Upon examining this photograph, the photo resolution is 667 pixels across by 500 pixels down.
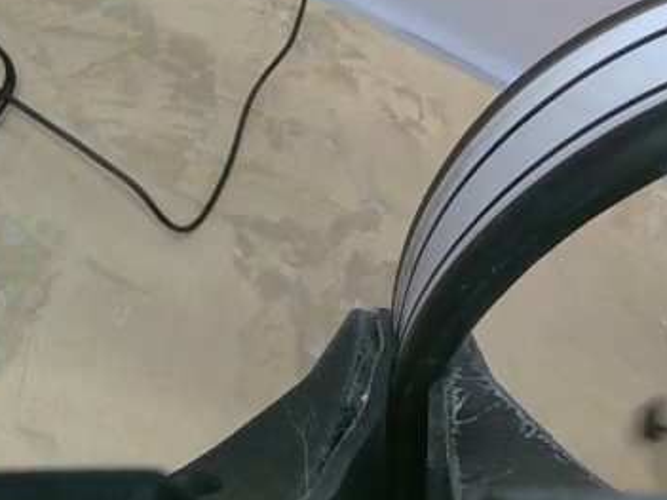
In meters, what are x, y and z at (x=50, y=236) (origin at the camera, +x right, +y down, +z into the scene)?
(-0.130, -0.007, 0.406)

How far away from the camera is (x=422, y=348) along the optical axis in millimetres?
106

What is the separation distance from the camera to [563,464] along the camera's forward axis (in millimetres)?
79

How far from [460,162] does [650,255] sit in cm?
56.4

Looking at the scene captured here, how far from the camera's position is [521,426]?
9.0cm

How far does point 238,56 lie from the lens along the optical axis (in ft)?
1.644

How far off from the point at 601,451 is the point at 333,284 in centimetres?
21.3

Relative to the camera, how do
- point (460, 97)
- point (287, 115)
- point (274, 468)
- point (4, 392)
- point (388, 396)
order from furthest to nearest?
point (460, 97) → point (287, 115) → point (4, 392) → point (388, 396) → point (274, 468)

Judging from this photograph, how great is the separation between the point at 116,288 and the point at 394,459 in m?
0.328

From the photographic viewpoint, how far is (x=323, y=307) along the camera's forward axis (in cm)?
46.4

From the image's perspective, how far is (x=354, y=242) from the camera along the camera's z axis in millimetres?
491

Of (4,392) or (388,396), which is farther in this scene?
(4,392)

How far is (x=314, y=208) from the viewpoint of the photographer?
486 millimetres

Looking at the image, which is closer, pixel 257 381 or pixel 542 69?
pixel 542 69

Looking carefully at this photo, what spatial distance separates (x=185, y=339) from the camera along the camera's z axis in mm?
419

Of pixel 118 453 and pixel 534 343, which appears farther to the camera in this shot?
pixel 534 343

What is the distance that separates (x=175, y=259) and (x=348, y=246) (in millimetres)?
104

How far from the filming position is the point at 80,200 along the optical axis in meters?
0.421

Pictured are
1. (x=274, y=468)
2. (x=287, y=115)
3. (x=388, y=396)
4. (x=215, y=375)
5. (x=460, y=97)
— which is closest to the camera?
(x=274, y=468)

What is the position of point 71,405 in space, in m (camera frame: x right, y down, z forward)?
(-0.113, 0.067, 0.384)

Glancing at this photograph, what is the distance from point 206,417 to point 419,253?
0.312 meters

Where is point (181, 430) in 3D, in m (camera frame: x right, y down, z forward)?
(-0.069, 0.083, 0.402)

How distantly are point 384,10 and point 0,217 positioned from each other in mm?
313
